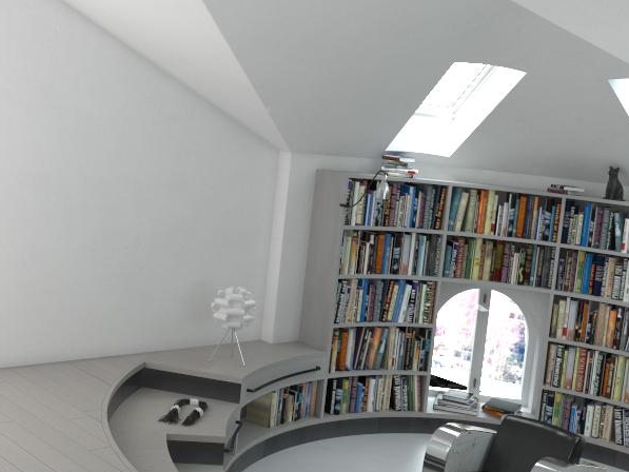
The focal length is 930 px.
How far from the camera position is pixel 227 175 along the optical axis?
682 cm

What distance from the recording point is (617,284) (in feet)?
24.0

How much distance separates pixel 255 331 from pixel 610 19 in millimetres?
4477

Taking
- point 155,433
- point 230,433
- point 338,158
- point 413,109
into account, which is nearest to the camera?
point 155,433

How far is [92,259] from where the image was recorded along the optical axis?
6.18 metres

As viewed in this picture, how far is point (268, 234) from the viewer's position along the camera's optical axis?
23.6 ft

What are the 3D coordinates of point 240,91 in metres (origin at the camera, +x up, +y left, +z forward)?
(0.94, 0.48, 6.04)

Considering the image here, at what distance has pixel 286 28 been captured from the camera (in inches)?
208

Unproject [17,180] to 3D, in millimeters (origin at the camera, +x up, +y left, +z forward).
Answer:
(340, 1820, 5728)

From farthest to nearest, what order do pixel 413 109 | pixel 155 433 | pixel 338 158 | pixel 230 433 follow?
pixel 338 158
pixel 413 109
pixel 230 433
pixel 155 433

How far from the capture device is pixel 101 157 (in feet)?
20.0

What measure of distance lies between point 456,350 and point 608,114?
700 inches

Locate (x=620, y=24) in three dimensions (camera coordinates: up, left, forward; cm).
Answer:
(76, -110, 333)

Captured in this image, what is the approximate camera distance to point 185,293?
6.74 m

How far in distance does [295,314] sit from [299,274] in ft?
1.04

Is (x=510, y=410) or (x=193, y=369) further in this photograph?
(x=510, y=410)

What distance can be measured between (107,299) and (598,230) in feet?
12.4

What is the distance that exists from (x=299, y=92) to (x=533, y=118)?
198 cm

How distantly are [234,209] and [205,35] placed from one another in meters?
1.90

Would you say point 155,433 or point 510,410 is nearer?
point 155,433

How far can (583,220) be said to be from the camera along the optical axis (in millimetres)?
7397

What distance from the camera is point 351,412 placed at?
7.42m

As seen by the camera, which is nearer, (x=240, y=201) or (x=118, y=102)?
(x=118, y=102)
